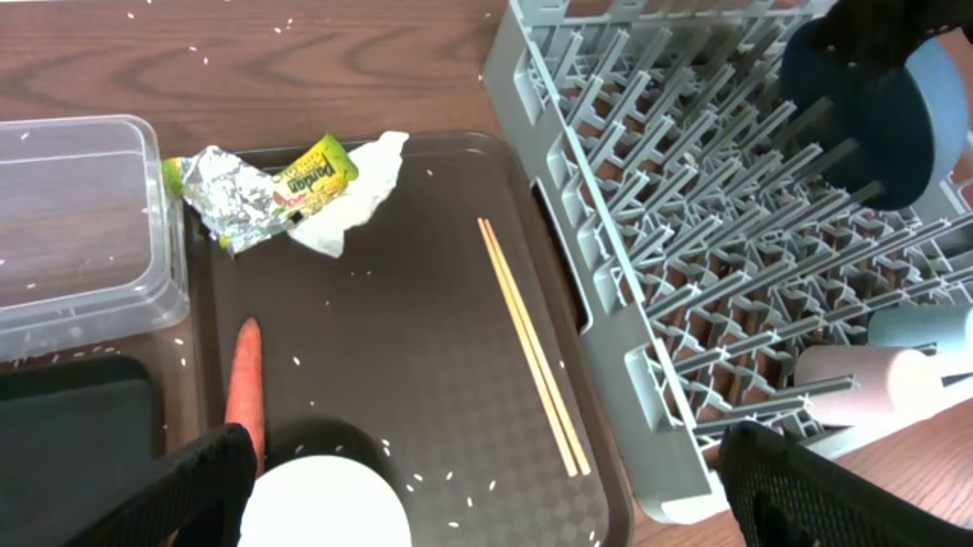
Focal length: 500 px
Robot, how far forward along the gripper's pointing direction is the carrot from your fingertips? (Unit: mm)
The carrot is 202 mm ahead.
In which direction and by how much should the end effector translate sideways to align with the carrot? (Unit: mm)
My estimate is 173 mm left.
